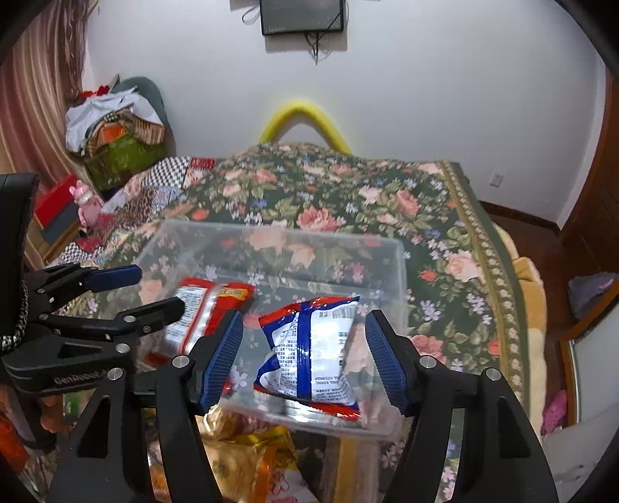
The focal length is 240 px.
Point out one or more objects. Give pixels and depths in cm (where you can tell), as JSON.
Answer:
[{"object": "floral bedspread", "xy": [348, 194], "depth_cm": 39.3}, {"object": "clear plastic bin", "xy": [395, 267]}]

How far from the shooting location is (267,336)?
0.19 meters

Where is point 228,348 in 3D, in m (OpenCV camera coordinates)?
(-0.031, 0.038, 0.092)

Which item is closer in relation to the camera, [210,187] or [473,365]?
[473,365]

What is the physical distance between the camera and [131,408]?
5.1 centimetres

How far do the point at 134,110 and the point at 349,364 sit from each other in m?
1.57

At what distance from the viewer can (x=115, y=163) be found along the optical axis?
1.01 m

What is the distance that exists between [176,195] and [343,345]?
0.83m

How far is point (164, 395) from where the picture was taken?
0.185 ft

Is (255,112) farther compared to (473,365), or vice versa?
(255,112)

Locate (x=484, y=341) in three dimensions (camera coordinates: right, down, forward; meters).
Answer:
(0.188, 0.088, 0.183)

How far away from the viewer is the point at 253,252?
0.25 metres

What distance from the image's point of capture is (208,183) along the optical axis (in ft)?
1.46

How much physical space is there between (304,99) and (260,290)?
1186 millimetres

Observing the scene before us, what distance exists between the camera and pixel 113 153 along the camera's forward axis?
96.4cm

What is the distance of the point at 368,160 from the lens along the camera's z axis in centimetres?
60.6

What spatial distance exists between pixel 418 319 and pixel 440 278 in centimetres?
6.7

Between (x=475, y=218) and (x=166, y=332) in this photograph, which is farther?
(x=475, y=218)
